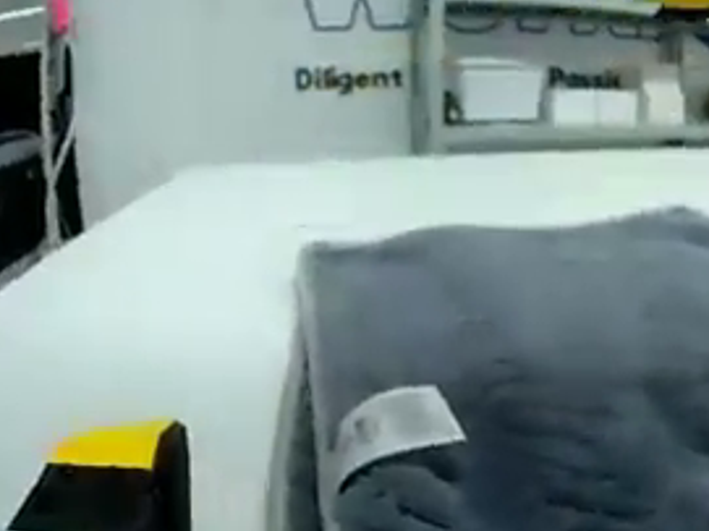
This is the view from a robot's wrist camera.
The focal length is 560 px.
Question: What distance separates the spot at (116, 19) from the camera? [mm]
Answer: 2298 mm

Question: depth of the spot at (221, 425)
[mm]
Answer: 238 mm

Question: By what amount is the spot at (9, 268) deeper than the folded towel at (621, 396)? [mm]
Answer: 1824 mm

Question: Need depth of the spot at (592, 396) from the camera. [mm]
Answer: 214 mm

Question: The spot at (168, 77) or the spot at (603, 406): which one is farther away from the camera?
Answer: the spot at (168, 77)

